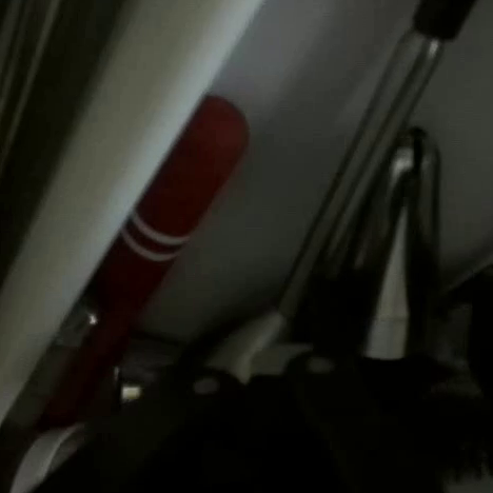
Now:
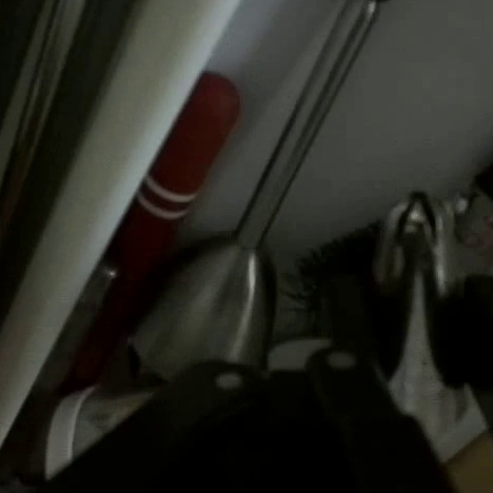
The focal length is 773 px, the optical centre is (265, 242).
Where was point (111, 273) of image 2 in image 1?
[90, 317]
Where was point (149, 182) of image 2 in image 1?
[135, 218]
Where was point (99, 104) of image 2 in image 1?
[76, 124]
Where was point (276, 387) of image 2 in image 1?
on the gripper
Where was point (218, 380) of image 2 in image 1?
on the gripper
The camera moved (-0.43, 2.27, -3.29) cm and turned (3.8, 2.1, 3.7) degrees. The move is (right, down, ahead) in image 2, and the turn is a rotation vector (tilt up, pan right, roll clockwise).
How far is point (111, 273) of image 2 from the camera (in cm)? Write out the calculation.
Match in image 1: (90, 317)
Lens distortion: small
Corrected for the turn = (90, 317) rotated by (-3.8, -2.1, -3.7) degrees = (65, 382)
Disparity in y = 382 - 273 = 109 px
Pixels from centre = 382 - 242 = 140 px
Depth = (focal length · move down - pixels from centre · move ahead) / disparity = (773 · 2.27 - 140 · (-3.29)) / 109 = (1754.71 - (-460.6)) / 109 = 2215.31 / 109 = 20.3 cm
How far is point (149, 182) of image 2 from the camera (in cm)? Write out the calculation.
Match in image 1: (135, 218)
Lens distortion: small
Corrected for the turn = (135, 218) rotated by (-3.8, -2.1, -3.7) degrees = (106, 279)
Disparity in y = 279 - 182 = 97 px
Pixels from centre = 279 - 242 = 37 px
Depth = (focal length · move down - pixels from centre · move ahead) / disparity = (773 · 2.27 - 37 · (-3.29)) / 97 = (1754.71 - (-121.73)) / 97 = 1876.44 / 97 = 19.3 cm
